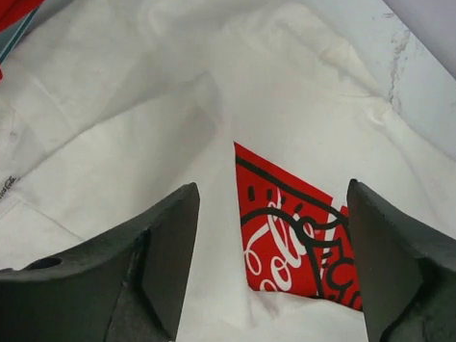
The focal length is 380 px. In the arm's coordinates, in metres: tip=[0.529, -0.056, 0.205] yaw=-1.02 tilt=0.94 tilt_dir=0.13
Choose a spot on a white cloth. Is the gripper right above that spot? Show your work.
White cloth: at (175, 63)
Where the gripper would land: (165, 159)
Error right in the picture ≈ 0.008 m
Error up in the picture ≈ 0.078 m
Picture right, in the arm's axes = (cos(yaw), sin(yaw)) = (cos(-1.02), sin(-1.02)) = (0.523, -0.852)
Picture up, in the arm's axes = (-sin(yaw), cos(yaw)) = (0.852, 0.523)
Move = error right × picture right + error up × picture up = 0.008 × (0.523, -0.852) + 0.078 × (0.852, 0.523) = (0.071, 0.034) m
Goal = tip + move = (0.529, -0.056) + (0.071, 0.034) = (0.600, -0.022) m
Distance to move = √(0.071² + 0.034²) = 0.079 m
Lined up (within 0.02 m)? 0.079 ≥ 0.02, so no
